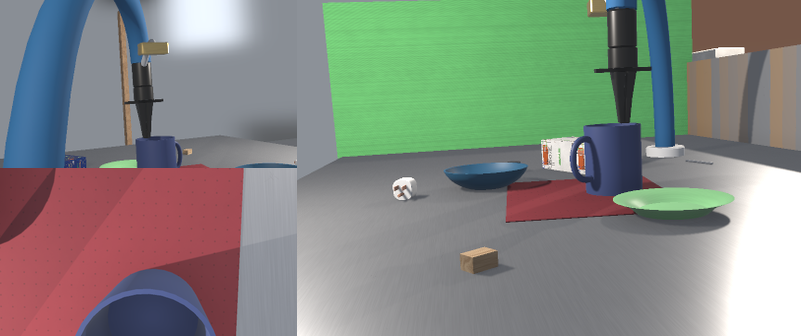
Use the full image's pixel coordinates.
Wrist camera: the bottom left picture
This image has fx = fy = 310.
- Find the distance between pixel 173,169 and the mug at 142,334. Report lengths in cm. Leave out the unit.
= 15.2
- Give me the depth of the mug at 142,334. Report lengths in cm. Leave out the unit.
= 27.9
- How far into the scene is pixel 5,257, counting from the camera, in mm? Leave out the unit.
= 286
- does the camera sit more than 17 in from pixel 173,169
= no
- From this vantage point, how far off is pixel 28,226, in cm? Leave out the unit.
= 28.4
